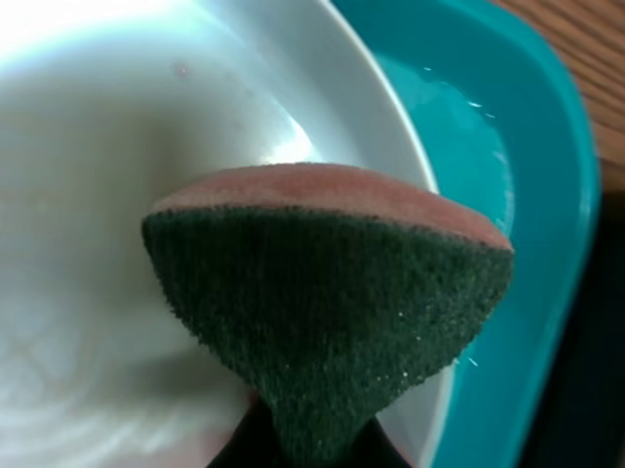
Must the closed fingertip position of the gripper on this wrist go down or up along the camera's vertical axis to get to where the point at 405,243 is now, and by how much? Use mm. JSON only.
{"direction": "up", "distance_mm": 33}

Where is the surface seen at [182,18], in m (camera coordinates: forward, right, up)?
(0.091, -0.028, 0.047)

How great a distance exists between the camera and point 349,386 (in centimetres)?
6.7

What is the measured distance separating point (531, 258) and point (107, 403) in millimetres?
117

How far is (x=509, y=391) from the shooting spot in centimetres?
11.6

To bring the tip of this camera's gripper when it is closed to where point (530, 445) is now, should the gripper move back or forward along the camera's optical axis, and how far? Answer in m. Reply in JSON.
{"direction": "forward", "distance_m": 0.021}

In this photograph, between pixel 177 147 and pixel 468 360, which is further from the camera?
pixel 468 360

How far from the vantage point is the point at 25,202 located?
8.9cm

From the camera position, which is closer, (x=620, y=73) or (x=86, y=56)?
(x=86, y=56)

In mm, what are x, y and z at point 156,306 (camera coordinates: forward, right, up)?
(100, -37, -17)

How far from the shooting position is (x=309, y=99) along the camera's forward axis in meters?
0.101

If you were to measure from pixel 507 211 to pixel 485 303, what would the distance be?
0.201 ft

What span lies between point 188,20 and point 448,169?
0.245 feet

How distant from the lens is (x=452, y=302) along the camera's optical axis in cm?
6.8

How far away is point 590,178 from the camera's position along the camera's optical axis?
110 mm

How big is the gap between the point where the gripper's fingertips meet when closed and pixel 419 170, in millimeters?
58

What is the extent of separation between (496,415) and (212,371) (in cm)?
7.9

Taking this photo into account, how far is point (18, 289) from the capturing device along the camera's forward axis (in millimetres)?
91

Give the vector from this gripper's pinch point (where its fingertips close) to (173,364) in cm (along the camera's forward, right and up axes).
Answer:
(0.8, -3.3, 0.2)

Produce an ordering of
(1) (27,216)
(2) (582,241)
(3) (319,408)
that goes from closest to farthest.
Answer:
1. (3) (319,408)
2. (1) (27,216)
3. (2) (582,241)

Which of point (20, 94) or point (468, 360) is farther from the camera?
point (468, 360)

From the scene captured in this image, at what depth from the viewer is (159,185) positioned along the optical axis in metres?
0.096

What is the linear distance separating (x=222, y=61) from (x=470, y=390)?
111 millimetres

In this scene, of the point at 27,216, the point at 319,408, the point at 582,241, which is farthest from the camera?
the point at 582,241

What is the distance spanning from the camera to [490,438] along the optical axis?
118 mm

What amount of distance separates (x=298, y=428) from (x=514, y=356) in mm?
79

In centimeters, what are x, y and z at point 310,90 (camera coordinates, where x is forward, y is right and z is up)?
(10.1, 0.0, 3.4)
